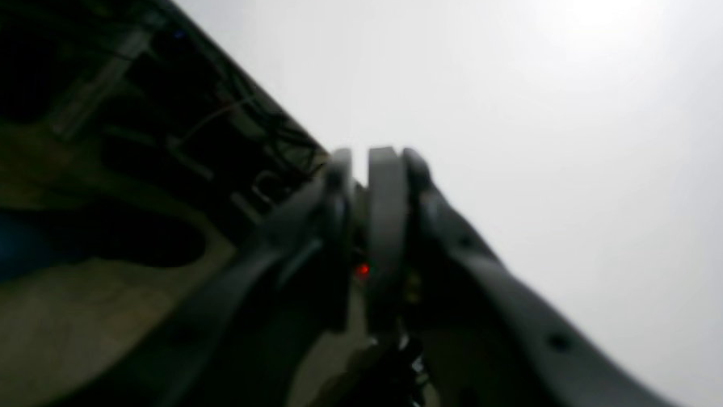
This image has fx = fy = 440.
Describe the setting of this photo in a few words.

Indoors, above a cluttered floor

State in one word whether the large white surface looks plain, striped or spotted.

Plain

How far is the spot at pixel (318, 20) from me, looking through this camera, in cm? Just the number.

15.2

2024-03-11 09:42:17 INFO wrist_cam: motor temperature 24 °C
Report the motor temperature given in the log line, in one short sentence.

The motor temperature is 24 °C.

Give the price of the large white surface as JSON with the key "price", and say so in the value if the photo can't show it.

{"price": "can't tell from the photo"}

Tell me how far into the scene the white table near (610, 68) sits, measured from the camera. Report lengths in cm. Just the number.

15.2

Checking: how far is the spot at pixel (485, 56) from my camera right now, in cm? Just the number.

15.3

